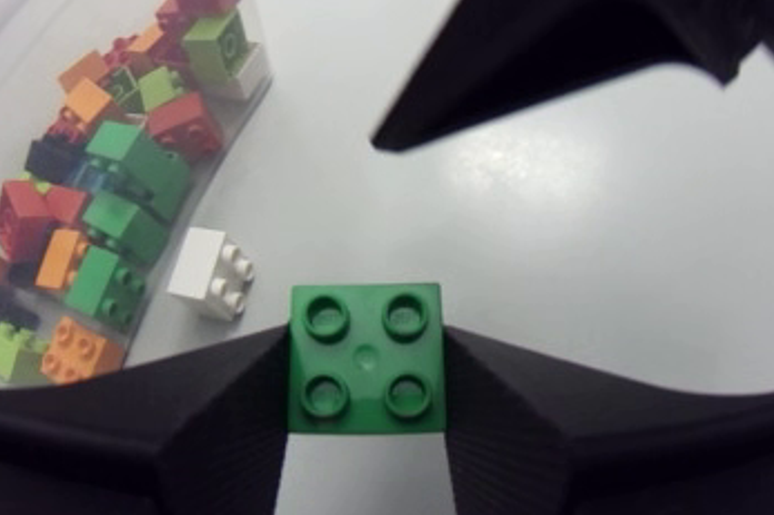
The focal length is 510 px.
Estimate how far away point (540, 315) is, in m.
0.200
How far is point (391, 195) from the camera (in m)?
0.242
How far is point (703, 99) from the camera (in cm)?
23.9
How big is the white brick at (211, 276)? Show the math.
Real size ≈ 3.6 cm
Edges: (200, 312), (226, 234)
Size in pixels = √((226 - 200)² + (312 - 234)²) = 82 px
